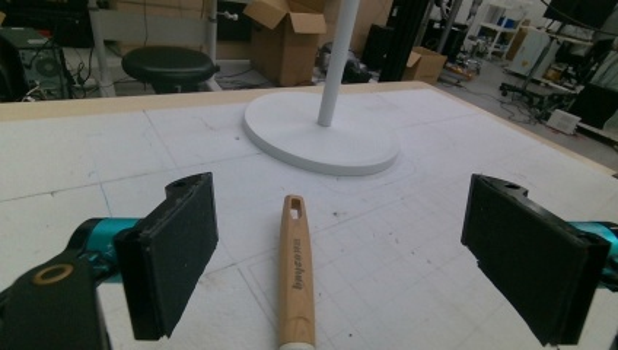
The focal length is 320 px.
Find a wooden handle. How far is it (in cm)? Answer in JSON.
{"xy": [296, 312], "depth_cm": 18.8}
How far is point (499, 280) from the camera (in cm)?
8.3
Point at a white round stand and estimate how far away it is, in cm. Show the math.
Pixel: (353, 148)
Edges: (245, 112), (396, 156)
Size in the image = √((396 - 245)² + (156 - 112)²) = 157 px
Physical size ≈ 20.1 cm
Distance from the camera = focal length × physical size / size in the image = 320 × 20.1 / 157 = 41.0 cm
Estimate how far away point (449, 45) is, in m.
3.691
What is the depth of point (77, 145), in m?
0.309
